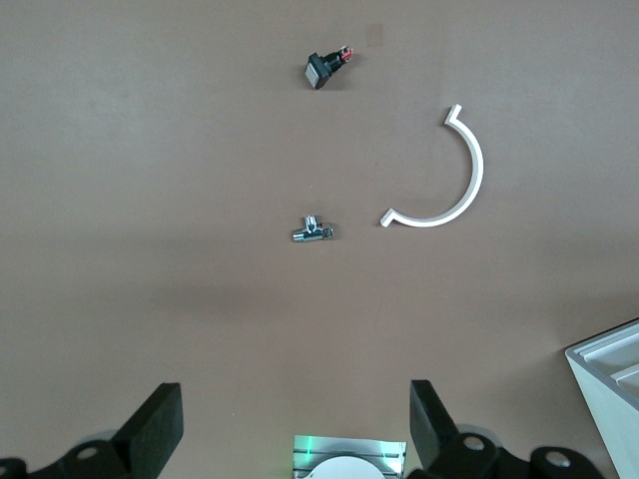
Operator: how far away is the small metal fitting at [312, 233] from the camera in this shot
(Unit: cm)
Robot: Roughly 56.9 centimetres.
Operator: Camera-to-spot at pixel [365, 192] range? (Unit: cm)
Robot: The spot at pixel [365, 192] sits about 57.1 centimetres away.
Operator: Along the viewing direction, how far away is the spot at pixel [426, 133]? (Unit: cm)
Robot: 55.0 centimetres or so.
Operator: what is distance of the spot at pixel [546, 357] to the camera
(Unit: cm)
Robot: Somewhere near 61.7 centimetres.
